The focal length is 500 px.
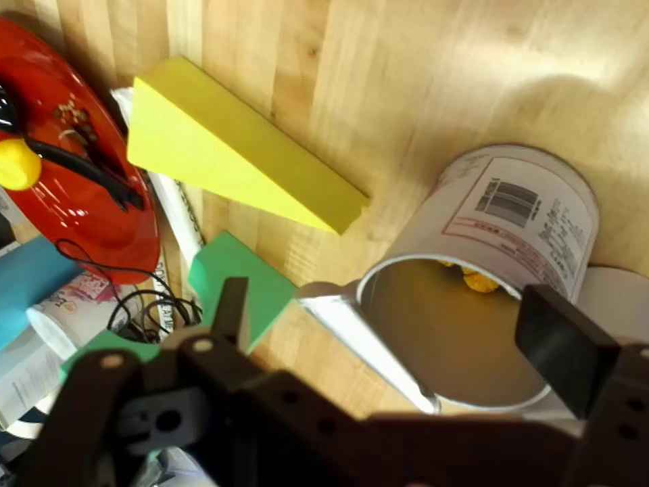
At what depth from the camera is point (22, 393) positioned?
56.2cm

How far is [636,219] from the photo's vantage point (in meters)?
0.217

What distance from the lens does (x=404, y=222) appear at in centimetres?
28.2

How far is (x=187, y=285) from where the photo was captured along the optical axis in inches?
18.05

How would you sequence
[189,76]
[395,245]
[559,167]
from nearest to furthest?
[395,245], [559,167], [189,76]

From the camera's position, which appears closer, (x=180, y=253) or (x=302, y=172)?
(x=302, y=172)

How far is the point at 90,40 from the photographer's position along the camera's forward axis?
0.336 metres

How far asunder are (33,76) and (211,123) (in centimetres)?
21.9

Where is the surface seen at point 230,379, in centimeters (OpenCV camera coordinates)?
(-1.9, 2.8, 10.0)

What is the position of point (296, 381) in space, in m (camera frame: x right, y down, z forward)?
(-0.005, 0.026, 0.094)

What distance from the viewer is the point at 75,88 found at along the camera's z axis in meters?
0.345

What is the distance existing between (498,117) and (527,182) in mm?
38

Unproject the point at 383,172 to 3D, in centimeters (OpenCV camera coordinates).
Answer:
(3.2, -3.8, 26.9)

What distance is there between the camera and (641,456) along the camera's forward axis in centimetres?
7.9

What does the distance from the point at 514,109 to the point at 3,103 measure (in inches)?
15.90

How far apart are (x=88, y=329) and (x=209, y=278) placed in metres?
0.204

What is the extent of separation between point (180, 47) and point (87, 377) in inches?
9.75

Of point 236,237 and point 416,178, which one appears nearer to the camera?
point 416,178

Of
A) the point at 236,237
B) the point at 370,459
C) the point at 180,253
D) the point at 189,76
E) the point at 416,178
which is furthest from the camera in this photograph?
the point at 180,253

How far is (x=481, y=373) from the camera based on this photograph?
202 millimetres

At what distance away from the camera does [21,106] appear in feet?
1.369

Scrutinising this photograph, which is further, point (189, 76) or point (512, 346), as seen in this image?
point (189, 76)
